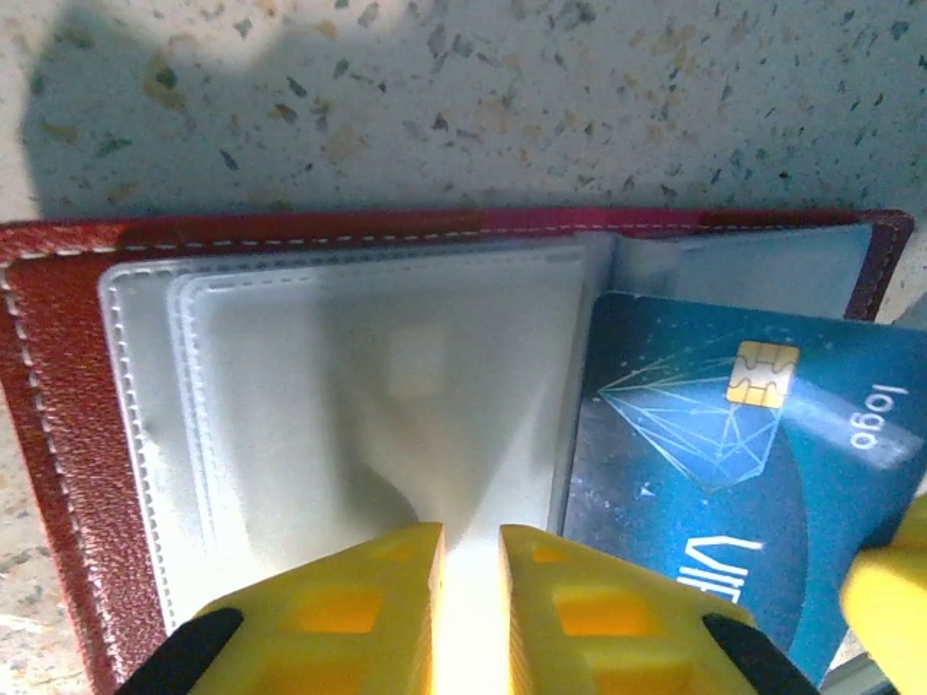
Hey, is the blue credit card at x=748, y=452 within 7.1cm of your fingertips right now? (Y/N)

Y.

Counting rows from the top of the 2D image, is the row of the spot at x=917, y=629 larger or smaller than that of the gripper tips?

Larger.

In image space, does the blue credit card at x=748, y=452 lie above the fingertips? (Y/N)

Y.

